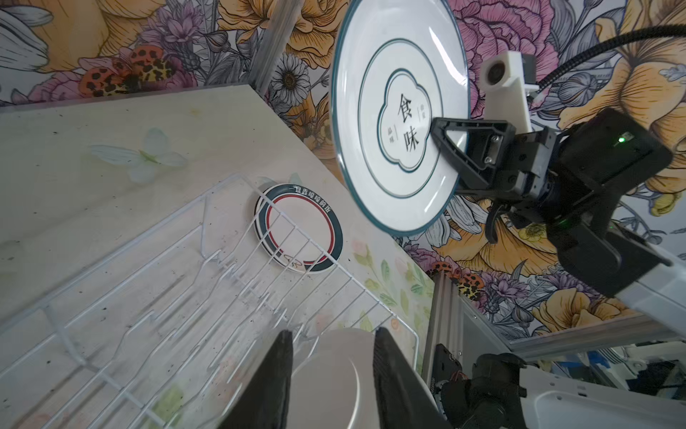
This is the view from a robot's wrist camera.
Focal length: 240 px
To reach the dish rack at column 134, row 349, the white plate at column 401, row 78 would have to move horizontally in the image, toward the left.
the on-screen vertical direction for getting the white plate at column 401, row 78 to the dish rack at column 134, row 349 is down
